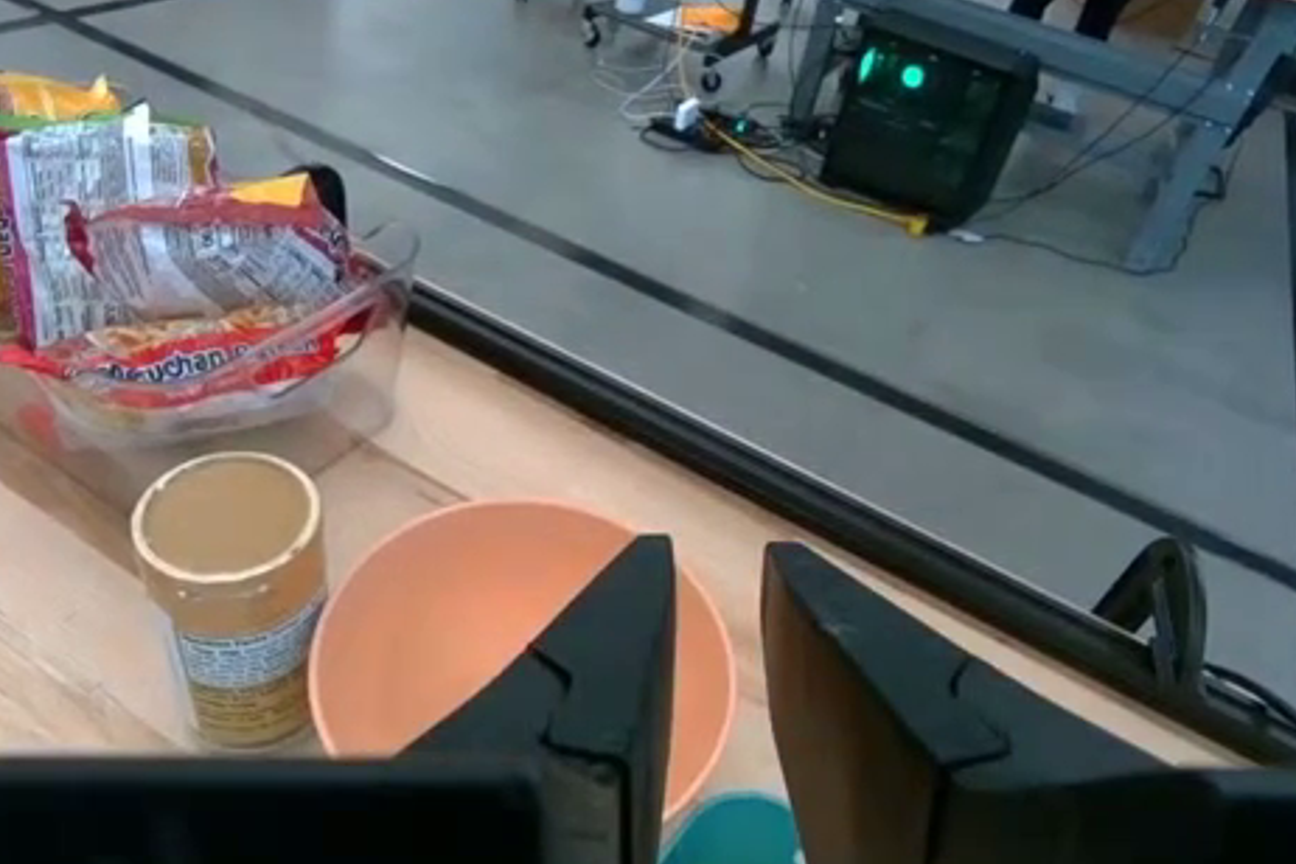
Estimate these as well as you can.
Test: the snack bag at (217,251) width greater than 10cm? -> no
